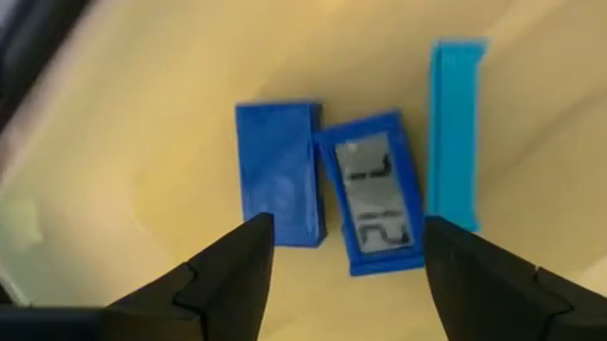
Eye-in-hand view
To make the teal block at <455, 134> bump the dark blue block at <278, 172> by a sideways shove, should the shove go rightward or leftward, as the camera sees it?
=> leftward
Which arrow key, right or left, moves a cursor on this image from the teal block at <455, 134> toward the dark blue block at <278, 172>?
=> left
